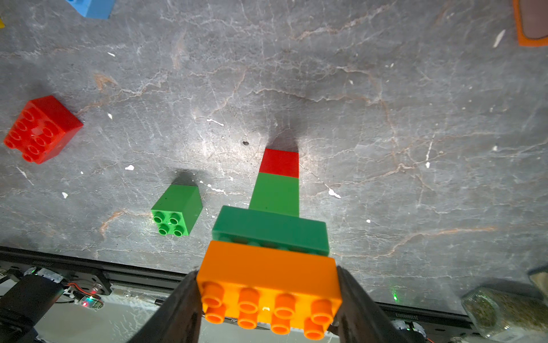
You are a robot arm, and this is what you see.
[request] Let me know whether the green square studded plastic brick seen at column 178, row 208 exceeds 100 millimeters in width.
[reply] no
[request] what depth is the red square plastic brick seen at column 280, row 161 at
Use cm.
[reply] The camera is 16.5 centimeters from the red square plastic brick seen at column 280, row 161.
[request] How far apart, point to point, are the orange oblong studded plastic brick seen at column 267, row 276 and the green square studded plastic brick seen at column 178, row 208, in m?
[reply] The distance is about 0.133 meters.
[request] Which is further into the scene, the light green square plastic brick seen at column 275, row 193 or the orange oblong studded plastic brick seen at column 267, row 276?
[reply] The light green square plastic brick is further away.
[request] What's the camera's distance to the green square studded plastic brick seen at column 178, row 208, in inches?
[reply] Approximately 7.3 inches.
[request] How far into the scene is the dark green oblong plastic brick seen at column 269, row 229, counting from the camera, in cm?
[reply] Approximately 10.6 centimeters.
